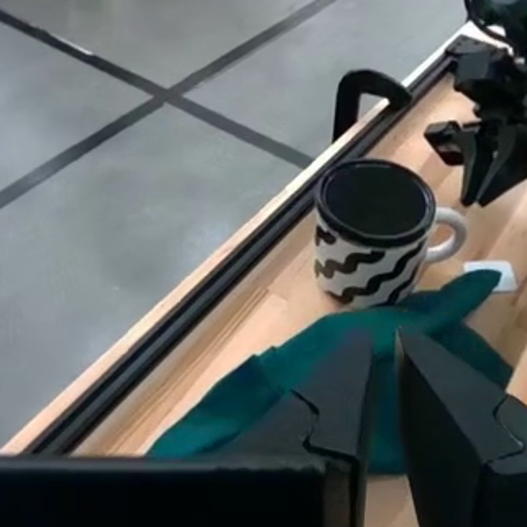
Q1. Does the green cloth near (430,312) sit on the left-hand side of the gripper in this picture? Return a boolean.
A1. false

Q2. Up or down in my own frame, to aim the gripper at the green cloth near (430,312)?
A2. down

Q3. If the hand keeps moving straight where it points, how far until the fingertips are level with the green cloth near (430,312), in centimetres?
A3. 30.5 cm

